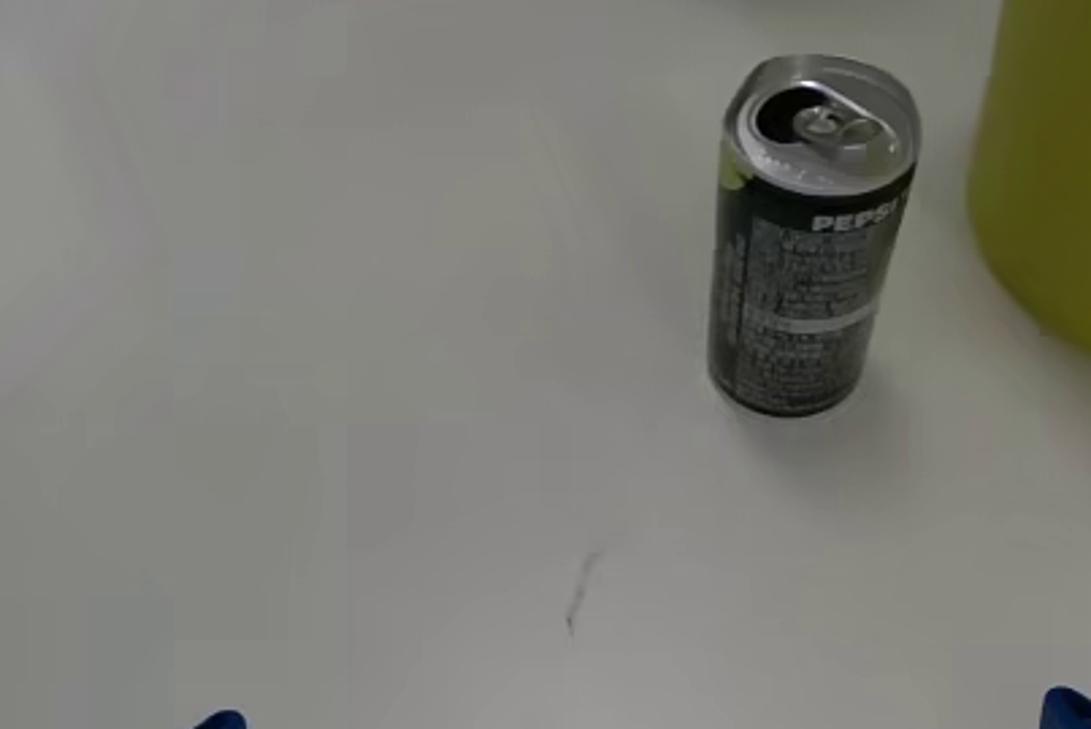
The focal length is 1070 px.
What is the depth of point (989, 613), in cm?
30.7
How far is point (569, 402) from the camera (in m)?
0.344
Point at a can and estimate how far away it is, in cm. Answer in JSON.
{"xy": [813, 185], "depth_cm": 26.2}
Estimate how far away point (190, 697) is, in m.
0.285
